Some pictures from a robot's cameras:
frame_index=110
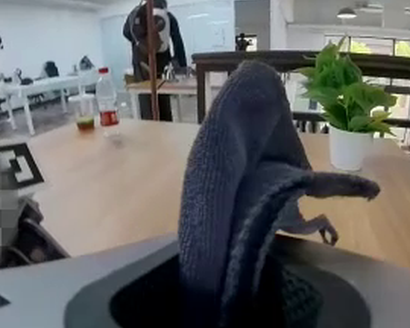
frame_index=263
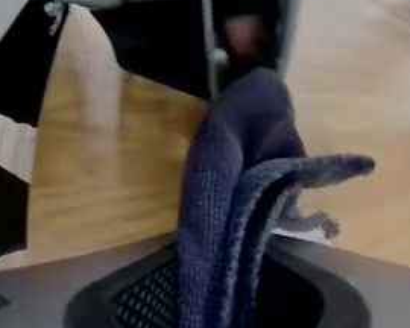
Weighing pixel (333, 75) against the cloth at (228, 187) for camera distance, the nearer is the cloth at (228, 187).
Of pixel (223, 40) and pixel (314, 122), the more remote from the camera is pixel (314, 122).
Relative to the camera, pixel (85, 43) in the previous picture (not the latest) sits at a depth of 5.4 meters.
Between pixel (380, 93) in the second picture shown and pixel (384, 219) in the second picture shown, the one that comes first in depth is pixel (384, 219) in the second picture shown.
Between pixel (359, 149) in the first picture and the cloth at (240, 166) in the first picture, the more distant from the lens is pixel (359, 149) in the first picture.
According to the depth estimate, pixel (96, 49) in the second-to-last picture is 5.6 meters from the camera.
